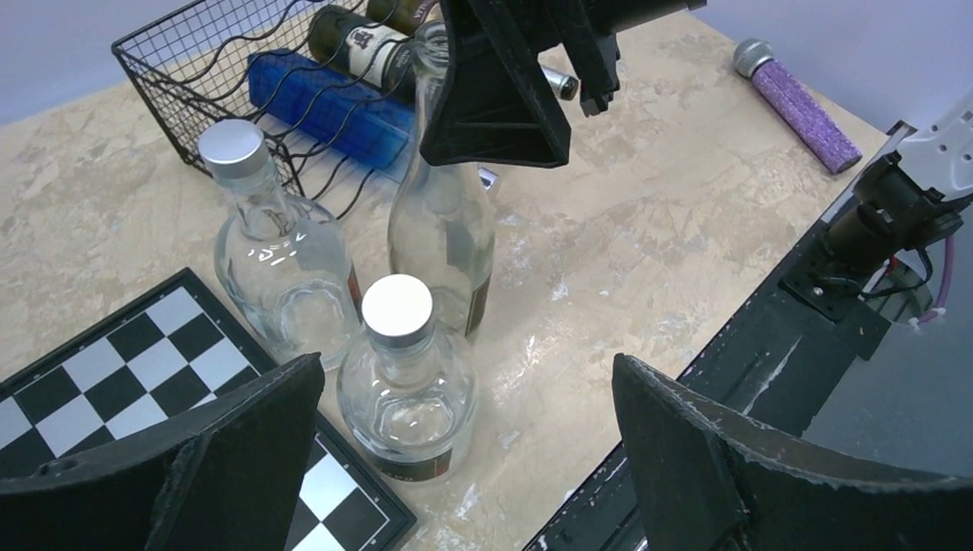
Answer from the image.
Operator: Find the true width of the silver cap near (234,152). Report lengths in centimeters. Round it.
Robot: 3 cm.
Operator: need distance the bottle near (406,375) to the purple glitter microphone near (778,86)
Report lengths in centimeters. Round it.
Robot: 69 cm.
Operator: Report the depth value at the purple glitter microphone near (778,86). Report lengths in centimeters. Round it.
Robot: 68 cm.
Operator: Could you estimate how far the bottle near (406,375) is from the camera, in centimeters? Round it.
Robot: 25 cm.
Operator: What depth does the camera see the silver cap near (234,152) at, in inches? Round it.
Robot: 10 in.
